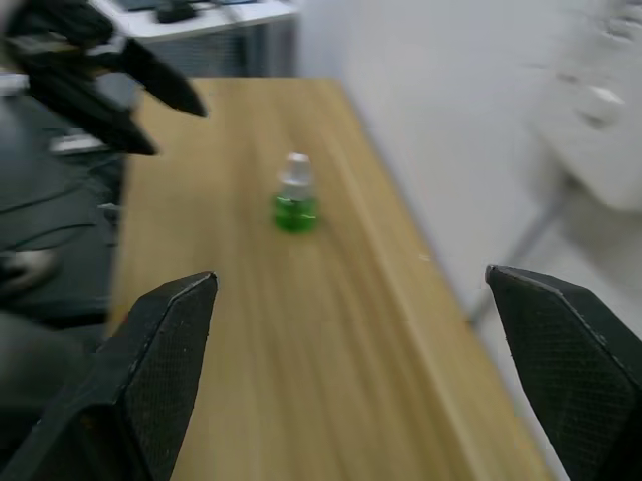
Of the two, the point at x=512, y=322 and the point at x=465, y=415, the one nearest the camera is the point at x=512, y=322.
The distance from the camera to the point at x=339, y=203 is 450mm.
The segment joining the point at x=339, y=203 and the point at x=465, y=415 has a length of 248mm.
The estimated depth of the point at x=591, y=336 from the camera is 66mm.
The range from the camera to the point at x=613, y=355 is 62mm.
